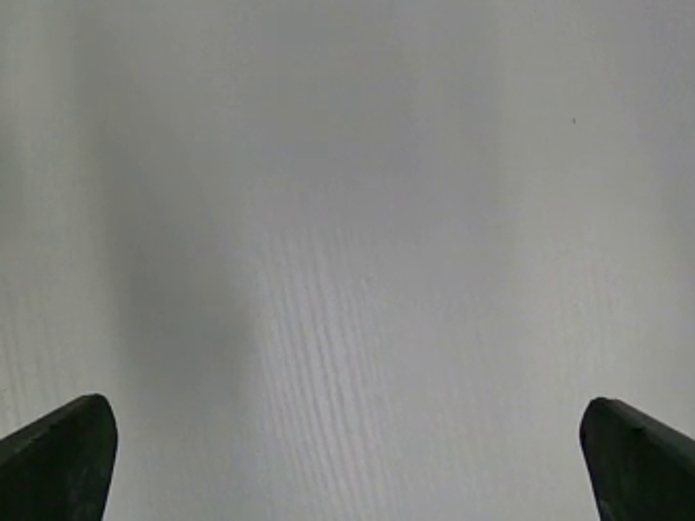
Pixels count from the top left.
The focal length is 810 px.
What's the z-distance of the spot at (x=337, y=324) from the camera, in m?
0.32 metres
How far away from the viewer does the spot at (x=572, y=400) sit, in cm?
35 centimetres
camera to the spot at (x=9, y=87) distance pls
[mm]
288 millimetres
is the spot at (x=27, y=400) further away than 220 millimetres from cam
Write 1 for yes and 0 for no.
1
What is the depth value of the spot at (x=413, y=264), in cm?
33 centimetres
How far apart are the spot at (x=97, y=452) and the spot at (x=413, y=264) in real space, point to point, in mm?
203 millimetres
